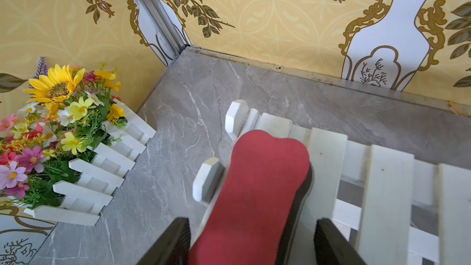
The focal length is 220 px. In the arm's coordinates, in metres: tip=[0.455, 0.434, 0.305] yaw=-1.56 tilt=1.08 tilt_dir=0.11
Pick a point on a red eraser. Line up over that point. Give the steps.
Red eraser: at (260, 178)
Going straight down, the gripper lands at: (249, 229)
Gap right in the image ≈ 0.006 m
Gap up in the image ≈ 0.018 m
Image right, in the arm's axes = (cos(yaw), sin(yaw)) = (cos(-1.56), sin(-1.56)) = (0.011, -1.000)
Image up, in the arm's axes = (-sin(yaw), cos(yaw)) = (1.000, 0.011)
Move = gap right × image right + gap up × image up = 0.006 × (0.011, -1.000) + 0.018 × (1.000, 0.011) = (0.018, -0.006) m
Goal = tip + move = (0.455, 0.434) + (0.018, -0.006) = (0.473, 0.428) m
Distance to move = √(0.018² + (-0.006)²) = 0.019 m
Lined up before moving (within 0.02 m)? 0.019 < 0.02, so yes
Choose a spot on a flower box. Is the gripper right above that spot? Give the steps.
Flower box: at (68, 145)
Going straight down, the gripper lands at: (249, 229)
Gap right in the image ≈ -0.299 m
Gap up in the image ≈ 0.125 m
Image right, in the arm's axes = (cos(yaw), sin(yaw)) = (cos(-1.56), sin(-1.56)) = (0.011, -1.000)
Image up, in the arm's axes = (-sin(yaw), cos(yaw)) = (1.000, 0.011)
Move = gap right × image right + gap up × image up = -0.299 × (0.011, -1.000) + 0.125 × (1.000, 0.011) = (0.122, 0.300) m
Goal = tip + move = (0.455, 0.434) + (0.122, 0.300) = (0.577, 0.734) m
Distance to move = √(0.122² + 0.300²) = 0.324 m
Lined up (within 0.02 m)? 0.324 ≥ 0.02, so no
